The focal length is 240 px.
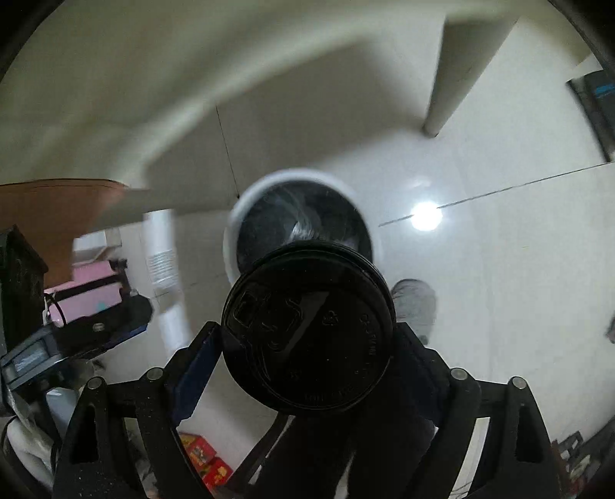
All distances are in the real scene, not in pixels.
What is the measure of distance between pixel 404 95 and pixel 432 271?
0.41 m

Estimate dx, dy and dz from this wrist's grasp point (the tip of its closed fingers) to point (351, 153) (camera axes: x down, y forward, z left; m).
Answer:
(-0.271, 0.348, -0.099)

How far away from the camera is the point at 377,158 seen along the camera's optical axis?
0.46m

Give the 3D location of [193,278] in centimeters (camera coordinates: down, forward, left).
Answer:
(5.2, 66.1, 33.9)

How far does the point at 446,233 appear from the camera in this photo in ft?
1.49

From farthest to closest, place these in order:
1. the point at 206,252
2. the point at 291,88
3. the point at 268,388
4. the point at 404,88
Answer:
the point at 206,252, the point at 291,88, the point at 404,88, the point at 268,388

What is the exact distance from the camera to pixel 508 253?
1.324 feet

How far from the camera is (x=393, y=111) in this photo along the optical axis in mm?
426

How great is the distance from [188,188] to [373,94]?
0.55 meters

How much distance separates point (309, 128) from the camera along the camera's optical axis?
1.603 ft

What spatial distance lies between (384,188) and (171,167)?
0.60 m

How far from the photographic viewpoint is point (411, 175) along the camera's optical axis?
0.45 meters

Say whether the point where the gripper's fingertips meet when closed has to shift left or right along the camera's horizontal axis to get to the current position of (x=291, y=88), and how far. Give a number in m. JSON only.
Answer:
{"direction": "left", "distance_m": 0.038}

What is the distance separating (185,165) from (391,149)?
1.833 feet

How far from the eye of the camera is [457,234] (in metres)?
0.45

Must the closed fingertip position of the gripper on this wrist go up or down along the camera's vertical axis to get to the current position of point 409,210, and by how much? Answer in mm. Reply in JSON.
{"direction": "up", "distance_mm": 145}

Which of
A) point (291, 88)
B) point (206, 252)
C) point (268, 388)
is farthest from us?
point (206, 252)

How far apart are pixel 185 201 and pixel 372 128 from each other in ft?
1.77

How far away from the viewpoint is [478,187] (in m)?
0.41

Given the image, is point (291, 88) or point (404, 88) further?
point (291, 88)

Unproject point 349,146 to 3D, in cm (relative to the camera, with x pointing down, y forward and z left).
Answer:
(-25.2, 47.4, -9.5)

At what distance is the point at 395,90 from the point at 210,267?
2.180 ft

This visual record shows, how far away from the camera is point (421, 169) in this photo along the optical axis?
17.54 inches

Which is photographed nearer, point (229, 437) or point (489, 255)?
point (489, 255)

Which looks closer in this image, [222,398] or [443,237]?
[443,237]

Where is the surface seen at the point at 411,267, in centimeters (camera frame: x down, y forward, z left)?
(1.5, 49.5, -23.6)

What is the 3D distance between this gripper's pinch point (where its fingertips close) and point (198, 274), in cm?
61.5
